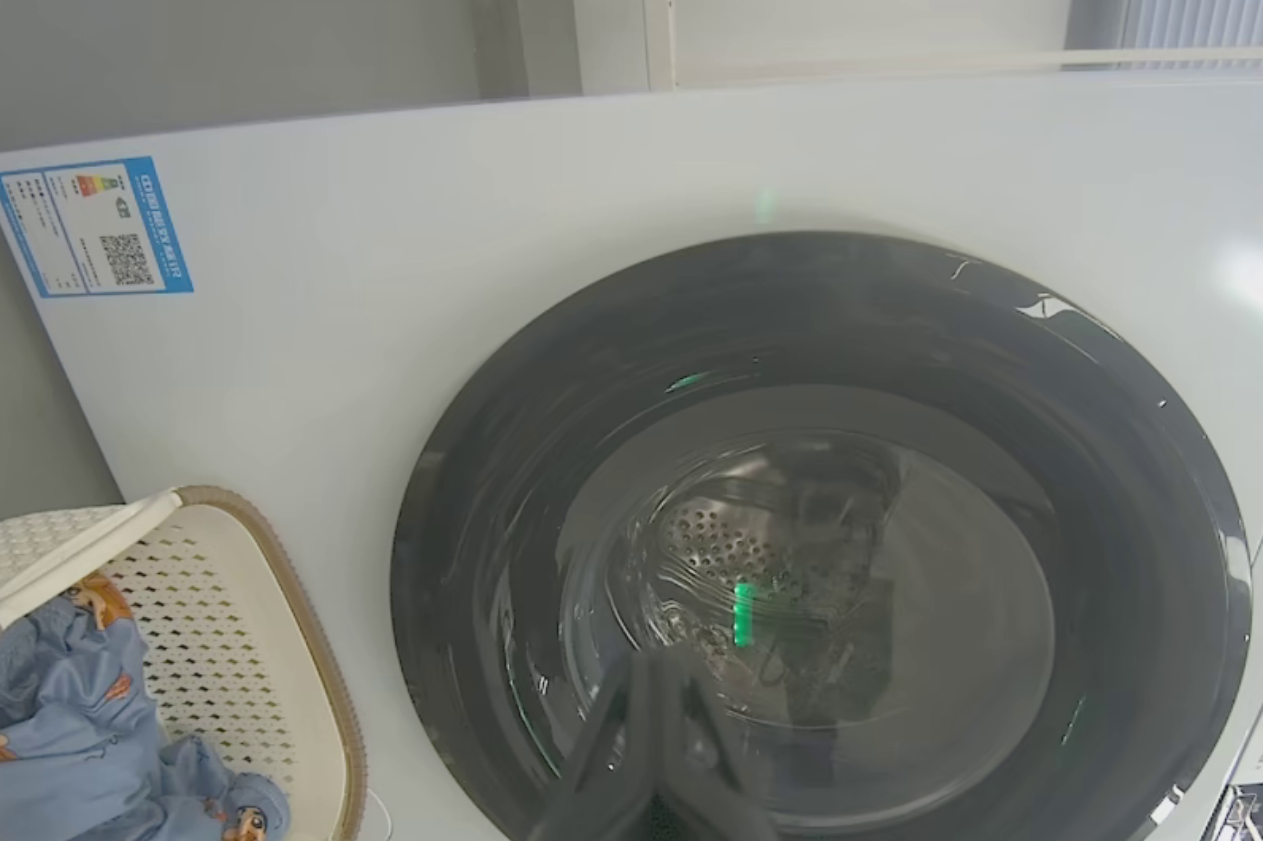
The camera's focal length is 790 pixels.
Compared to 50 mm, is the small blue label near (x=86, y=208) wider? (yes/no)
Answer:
Yes
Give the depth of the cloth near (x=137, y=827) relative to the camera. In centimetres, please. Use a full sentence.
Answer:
Measured from the camera, the cloth near (x=137, y=827) is 43.7 cm away.
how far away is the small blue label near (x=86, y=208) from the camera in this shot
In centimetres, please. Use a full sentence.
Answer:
The range from the camera to the small blue label near (x=86, y=208) is 38.8 cm.
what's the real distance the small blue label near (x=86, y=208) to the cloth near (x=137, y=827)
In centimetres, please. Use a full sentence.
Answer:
As the crow flies, the small blue label near (x=86, y=208) to the cloth near (x=137, y=827) is 33.4 cm.
